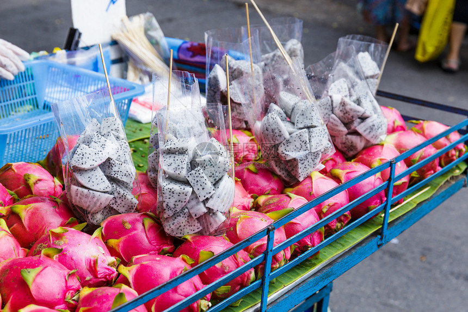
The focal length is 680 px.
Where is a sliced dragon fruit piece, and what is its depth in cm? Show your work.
Location: (89, 199)
Edge pixels: (69, 194), (108, 203)
Span in the image = √((108 − 69)² + (203 − 194)²) = 40 px
True span ≈ 6.0 cm
Depth = focal length × true span / span in the image = 680 × 6.0 / 40 = 102.0 cm
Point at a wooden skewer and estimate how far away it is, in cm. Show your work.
Location: (229, 118)
Edge pixels: (226, 54), (234, 182)
Span in the image = √((234 − 226)² + (182 − 54)²) = 128 px
True span ≈ 20.7 cm
Depth = focal length × true span / span in the image = 680 × 20.7 / 128 = 110.0 cm
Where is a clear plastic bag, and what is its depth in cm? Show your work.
Location: (96, 158)
Edge pixels: (84, 96), (106, 216)
Span in the image = √((106 − 84)² + (216 − 96)²) = 122 px
True span ≈ 18.8 cm
Depth = focal length × true span / span in the image = 680 × 18.8 / 122 = 104.8 cm
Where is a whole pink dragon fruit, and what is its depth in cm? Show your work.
Location: (79, 255)
Edge pixels: (42, 236), (116, 274)
Span in the image = √((116 − 42)² + (274 − 236)²) = 83 px
True span ≈ 11.8 cm
Depth = focal length × true span / span in the image = 680 × 11.8 / 83 = 96.7 cm
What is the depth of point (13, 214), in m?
1.04
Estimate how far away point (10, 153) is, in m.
1.32
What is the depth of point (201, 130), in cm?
103.7
